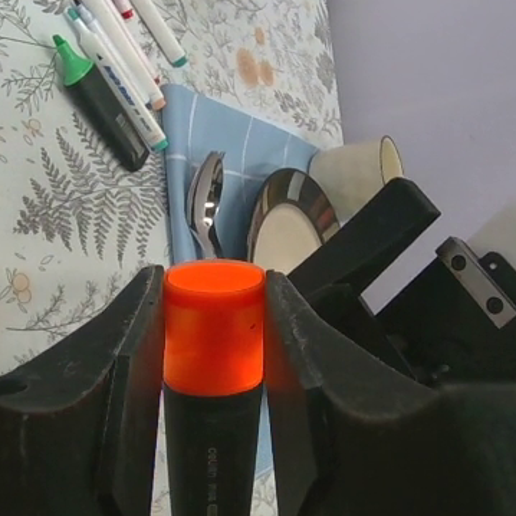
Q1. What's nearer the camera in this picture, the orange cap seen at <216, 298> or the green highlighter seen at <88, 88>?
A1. The orange cap.

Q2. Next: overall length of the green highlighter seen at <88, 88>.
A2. 9.2 centimetres.

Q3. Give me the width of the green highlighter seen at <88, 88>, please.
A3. 2.3 centimetres.

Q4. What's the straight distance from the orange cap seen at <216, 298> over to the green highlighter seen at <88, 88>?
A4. 24.4 centimetres.

